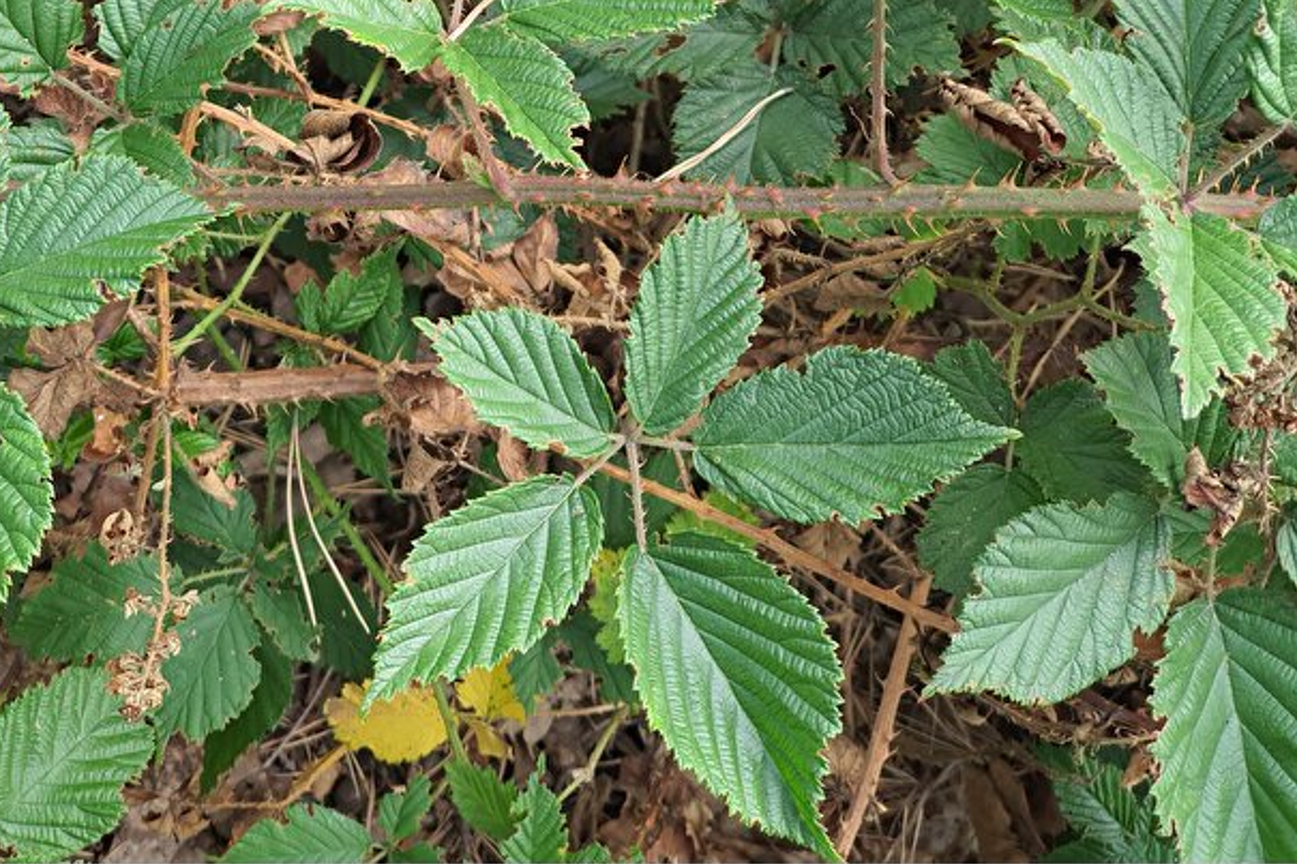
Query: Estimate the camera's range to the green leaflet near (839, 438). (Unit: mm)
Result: 493 mm
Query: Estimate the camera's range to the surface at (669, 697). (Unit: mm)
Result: 476 mm
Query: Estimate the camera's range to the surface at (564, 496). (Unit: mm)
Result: 490 mm
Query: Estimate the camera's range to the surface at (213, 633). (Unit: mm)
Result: 639 mm
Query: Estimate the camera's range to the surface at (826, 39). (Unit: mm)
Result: 620 mm
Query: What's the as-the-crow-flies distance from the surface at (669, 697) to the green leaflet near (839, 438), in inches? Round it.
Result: 3 in
